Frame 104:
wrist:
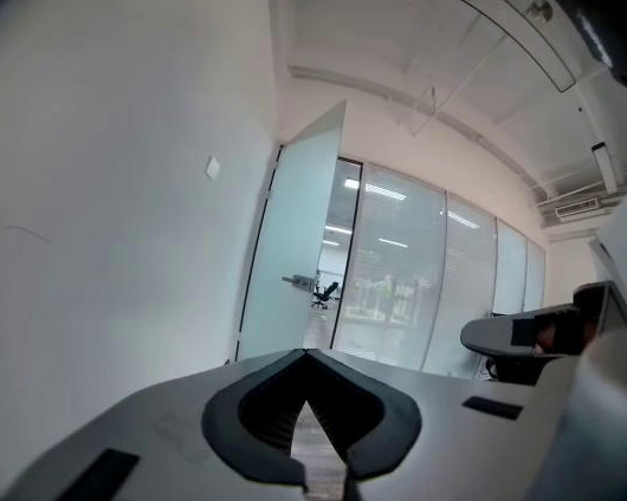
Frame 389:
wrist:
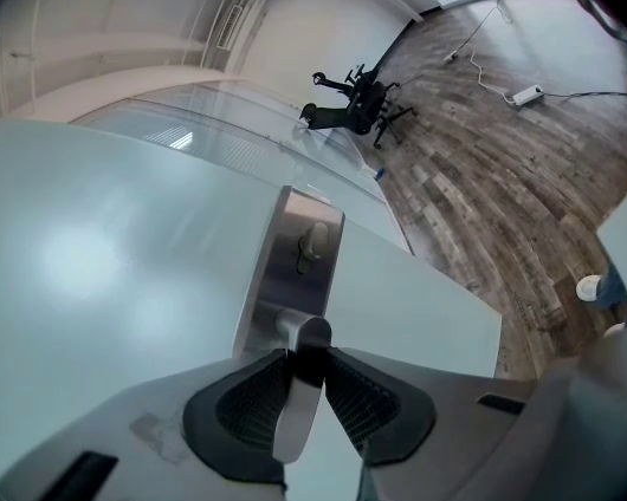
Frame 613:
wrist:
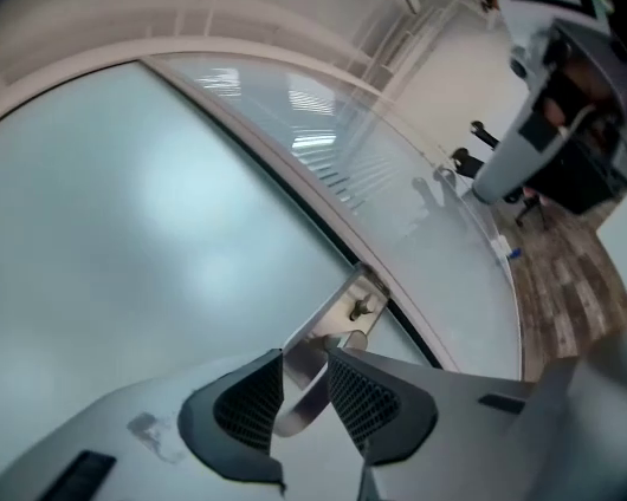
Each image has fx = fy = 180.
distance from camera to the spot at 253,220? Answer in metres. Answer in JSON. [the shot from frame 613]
{"result_m": 0.27}
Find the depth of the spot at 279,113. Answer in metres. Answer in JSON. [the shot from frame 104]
{"result_m": 1.60}
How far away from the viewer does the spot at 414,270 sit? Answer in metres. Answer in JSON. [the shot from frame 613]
{"result_m": 0.39}
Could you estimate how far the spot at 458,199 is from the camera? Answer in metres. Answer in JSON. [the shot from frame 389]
{"result_m": 1.01}
